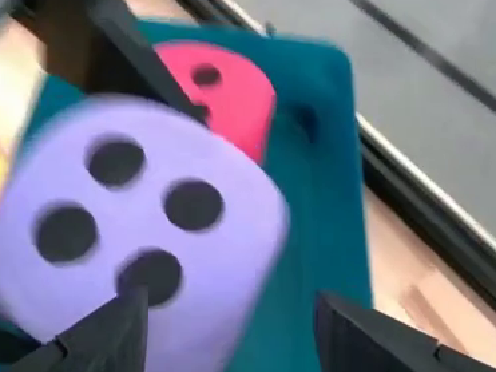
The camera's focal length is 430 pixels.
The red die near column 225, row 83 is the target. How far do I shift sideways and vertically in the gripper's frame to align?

right: 0.008m, up: 0.049m

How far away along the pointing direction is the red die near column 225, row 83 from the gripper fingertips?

approx. 0.153m

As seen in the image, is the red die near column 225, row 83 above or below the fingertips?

above

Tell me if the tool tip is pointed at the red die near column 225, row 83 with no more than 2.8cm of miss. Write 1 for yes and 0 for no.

0

